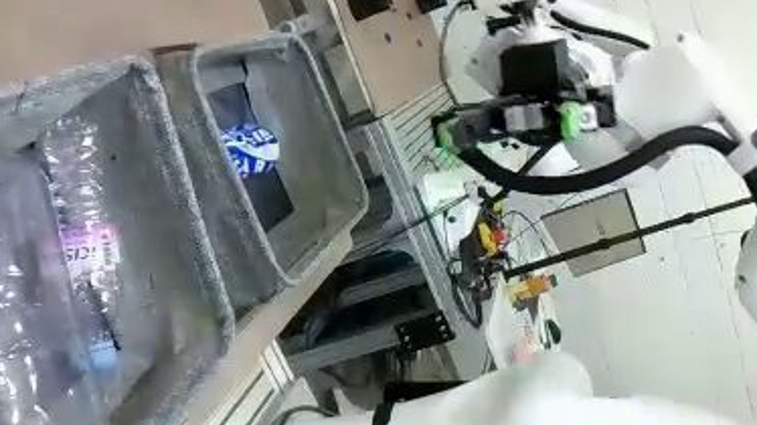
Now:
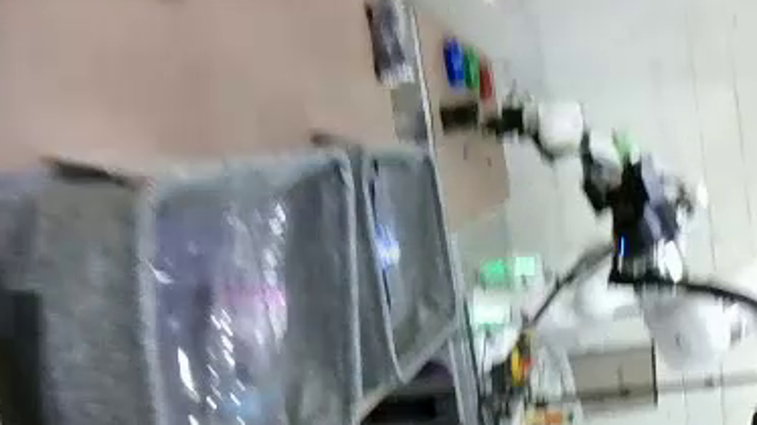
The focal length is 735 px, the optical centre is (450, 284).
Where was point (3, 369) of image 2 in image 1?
out of view
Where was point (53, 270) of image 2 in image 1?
out of view
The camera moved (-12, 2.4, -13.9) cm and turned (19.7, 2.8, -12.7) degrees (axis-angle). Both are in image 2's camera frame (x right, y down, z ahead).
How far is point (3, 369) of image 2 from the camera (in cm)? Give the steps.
In image 1: out of view, so can't triangulate
Depth by eye ≈ 31.5 cm
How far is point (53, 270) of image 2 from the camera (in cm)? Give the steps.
In image 1: out of view, so can't triangulate
Depth by eye ≈ 29.6 cm
